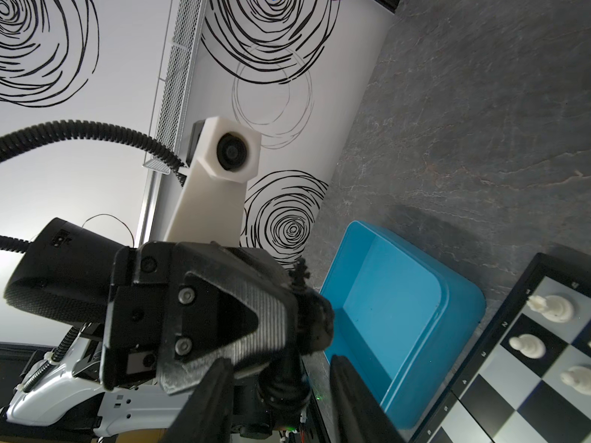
Along the gripper's pointing direction, how far is the fingertip plane from the hose at (59, 353) in cm? Roughly is fine.
Answer: I'd say 13 cm.
Along the gripper's pointing direction, how far is the fingertip plane from the white pawn at (527, 343) in cm? Roughly is fine.
Answer: I'd say 7 cm.
Along the gripper's pointing direction, how far is the fingertip plane from the board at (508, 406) in cm? Roughly is fine.
Answer: I'd say 5 cm.
Do I correct left or right to get aligned with the board?
Answer: The answer is right.
